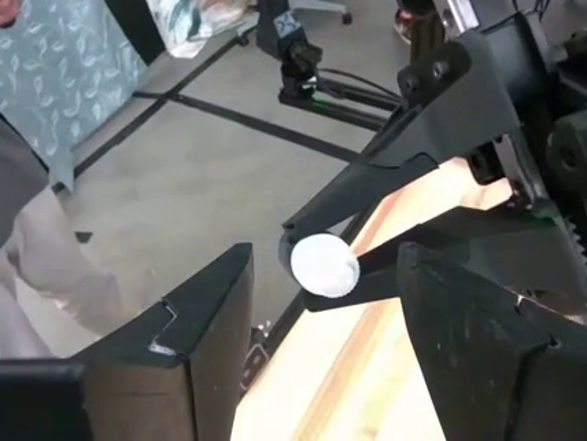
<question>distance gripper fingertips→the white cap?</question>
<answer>1.4 centimeters</answer>
